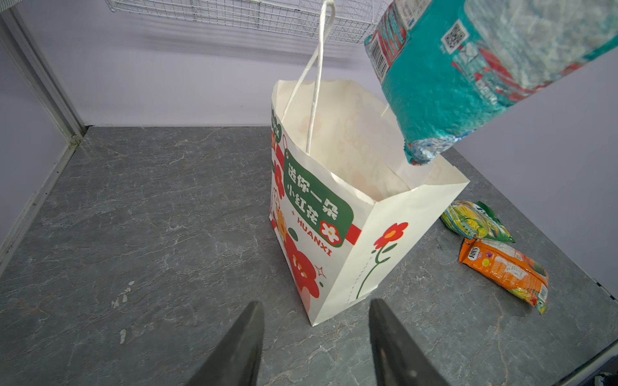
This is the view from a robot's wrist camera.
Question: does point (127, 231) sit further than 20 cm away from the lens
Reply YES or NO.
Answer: YES.

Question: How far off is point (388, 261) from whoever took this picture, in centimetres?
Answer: Roughly 27.2 cm from the viewpoint.

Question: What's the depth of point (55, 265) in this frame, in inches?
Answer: Maybe 13.0 in.

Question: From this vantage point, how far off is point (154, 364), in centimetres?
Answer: Maybe 28.0 cm.

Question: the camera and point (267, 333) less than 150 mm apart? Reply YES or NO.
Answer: NO.

